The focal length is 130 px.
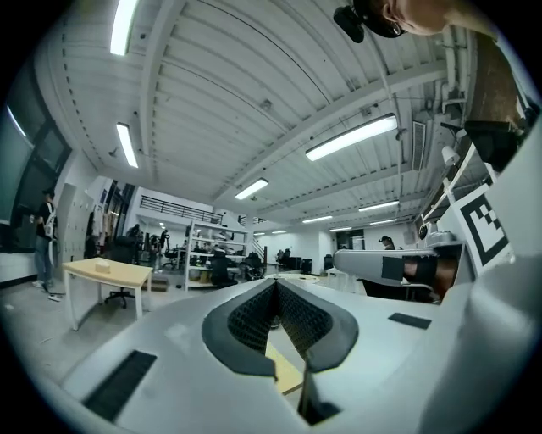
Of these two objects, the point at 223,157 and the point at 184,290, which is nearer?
the point at 223,157

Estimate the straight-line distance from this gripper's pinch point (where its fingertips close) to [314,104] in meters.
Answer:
1.82

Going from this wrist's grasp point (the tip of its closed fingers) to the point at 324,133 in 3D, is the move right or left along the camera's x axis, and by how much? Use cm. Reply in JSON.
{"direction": "right", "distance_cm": 71.2}

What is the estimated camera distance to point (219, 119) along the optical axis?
141.1 centimetres

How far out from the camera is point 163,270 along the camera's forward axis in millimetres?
3035

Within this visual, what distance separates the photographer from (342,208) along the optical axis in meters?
4.38

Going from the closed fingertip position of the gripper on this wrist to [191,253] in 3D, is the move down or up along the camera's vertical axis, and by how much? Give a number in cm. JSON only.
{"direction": "down", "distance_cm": 89.2}

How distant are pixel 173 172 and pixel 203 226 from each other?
166.3 centimetres

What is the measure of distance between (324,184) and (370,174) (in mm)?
1069

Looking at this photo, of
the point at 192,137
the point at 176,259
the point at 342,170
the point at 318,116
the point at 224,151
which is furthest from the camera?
the point at 176,259

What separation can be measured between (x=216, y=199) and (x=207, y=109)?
105.99 inches

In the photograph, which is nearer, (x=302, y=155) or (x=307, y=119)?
(x=307, y=119)

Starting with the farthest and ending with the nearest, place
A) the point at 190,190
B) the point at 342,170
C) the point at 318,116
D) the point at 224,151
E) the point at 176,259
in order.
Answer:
the point at 176,259 → the point at 190,190 → the point at 342,170 → the point at 224,151 → the point at 318,116

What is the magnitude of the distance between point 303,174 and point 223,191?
2027mm

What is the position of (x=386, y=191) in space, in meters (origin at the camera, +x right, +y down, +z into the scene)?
(3.167, -0.708, 2.928)

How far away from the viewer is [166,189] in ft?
9.84

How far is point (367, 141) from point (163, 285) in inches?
202.15

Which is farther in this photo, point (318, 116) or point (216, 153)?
point (216, 153)

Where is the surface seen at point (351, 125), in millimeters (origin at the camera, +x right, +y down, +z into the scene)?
(1056, -1252, 1385)

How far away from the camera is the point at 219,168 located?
98.17 inches

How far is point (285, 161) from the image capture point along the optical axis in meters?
2.27

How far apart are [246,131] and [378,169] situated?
2.62 metres

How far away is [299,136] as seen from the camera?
4.894 ft

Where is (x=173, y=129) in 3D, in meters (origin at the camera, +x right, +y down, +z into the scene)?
(-1.569, -1.355, 1.437)

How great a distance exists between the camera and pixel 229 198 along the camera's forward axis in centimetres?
407.1

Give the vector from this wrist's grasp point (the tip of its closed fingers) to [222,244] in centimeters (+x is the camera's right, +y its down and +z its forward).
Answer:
(-173.1, 85.5, 387.2)

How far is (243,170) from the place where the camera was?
8.237ft
